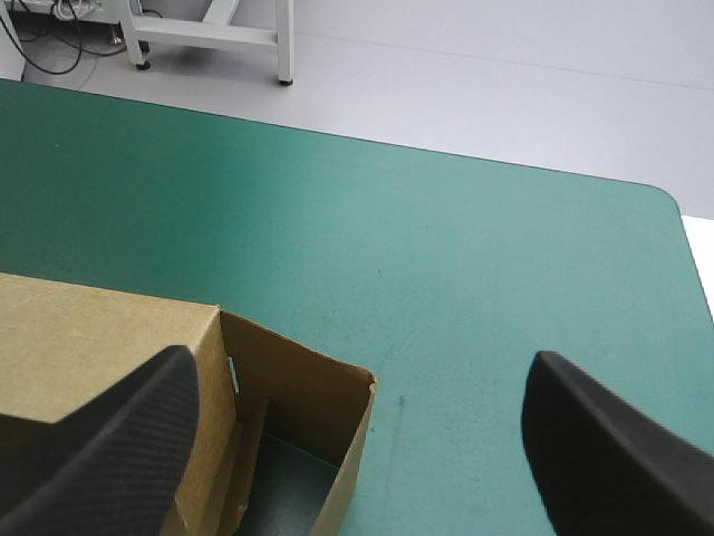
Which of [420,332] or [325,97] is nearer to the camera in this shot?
[420,332]

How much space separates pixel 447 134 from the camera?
1.80 m

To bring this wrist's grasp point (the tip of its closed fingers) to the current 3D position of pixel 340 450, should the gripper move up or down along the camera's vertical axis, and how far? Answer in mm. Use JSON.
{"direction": "down", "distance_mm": 134}

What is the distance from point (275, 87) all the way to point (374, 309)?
1.47m

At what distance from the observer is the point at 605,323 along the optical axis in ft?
1.88

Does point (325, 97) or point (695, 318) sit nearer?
point (695, 318)

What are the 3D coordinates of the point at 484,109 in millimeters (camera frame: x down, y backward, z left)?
(-456, -1907, -445)

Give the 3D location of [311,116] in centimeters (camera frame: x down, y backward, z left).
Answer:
(-40.8, -179.5, 14.3)

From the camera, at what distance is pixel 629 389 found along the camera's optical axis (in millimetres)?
526

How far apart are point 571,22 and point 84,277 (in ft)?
7.79

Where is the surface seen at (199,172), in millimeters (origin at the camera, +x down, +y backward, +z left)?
(-84, -669, 190)

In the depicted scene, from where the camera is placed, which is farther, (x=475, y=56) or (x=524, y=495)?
(x=475, y=56)

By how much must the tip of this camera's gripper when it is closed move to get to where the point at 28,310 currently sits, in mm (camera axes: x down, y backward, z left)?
(11, -229, 208)

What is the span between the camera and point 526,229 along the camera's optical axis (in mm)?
651

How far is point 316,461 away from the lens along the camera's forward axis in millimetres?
461

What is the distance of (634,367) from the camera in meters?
0.54

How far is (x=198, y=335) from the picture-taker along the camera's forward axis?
13.92 inches

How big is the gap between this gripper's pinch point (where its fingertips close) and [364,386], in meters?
0.26

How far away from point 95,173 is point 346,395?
1.455 feet

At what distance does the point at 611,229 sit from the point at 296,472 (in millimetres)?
459

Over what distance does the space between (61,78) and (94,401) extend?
201.2cm

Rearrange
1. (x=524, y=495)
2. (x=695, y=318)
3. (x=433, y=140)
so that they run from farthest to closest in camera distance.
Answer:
(x=433, y=140), (x=695, y=318), (x=524, y=495)

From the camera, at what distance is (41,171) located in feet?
2.13

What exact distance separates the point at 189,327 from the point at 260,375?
0.08 metres

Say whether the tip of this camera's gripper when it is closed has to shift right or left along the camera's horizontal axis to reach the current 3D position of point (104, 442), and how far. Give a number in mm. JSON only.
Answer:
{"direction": "left", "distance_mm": 38}

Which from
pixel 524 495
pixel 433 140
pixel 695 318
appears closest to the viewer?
pixel 524 495

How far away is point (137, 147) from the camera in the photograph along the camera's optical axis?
689 mm
